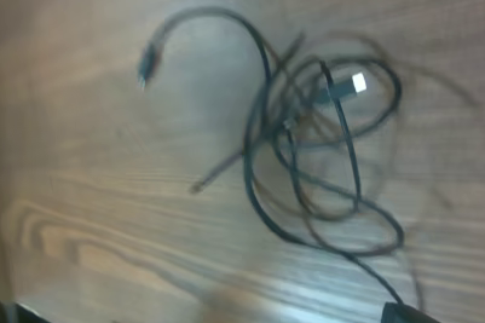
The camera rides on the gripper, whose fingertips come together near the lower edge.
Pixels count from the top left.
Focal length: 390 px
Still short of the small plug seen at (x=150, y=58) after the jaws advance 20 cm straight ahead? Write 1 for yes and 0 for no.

1

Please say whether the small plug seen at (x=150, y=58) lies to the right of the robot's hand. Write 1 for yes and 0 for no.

0

